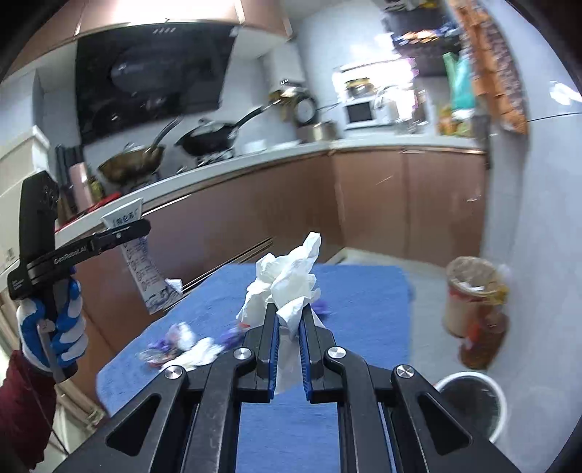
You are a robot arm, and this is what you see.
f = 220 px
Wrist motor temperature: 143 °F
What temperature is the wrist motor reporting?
143 °F
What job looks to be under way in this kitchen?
It looks like litter is being picked up and cleared away.
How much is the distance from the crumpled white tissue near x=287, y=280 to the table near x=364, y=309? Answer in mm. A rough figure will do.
367
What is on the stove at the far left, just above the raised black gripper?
It is a wok-like pan with a long handle.
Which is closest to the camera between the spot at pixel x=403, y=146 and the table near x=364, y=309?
table near x=364, y=309
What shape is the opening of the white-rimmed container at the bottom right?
Its opening is round.
